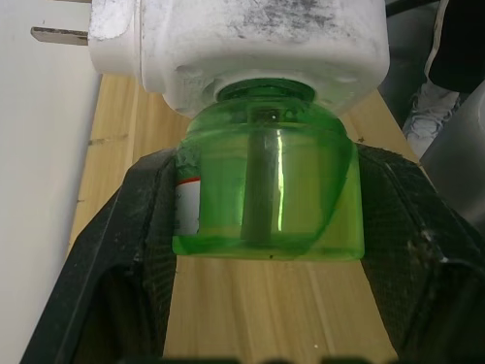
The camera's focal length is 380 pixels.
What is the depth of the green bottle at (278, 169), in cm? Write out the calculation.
Physical size ≈ 3.8 cm
Edges: (177, 169), (358, 169)
Size in pixels = 358 − 177 = 181 px
Distance from the camera = focal length × physical size ÷ size in pixels = 380 × 3.8 ÷ 181 = 8.0 cm
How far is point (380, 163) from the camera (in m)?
0.077
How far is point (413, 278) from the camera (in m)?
0.063
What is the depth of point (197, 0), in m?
0.070
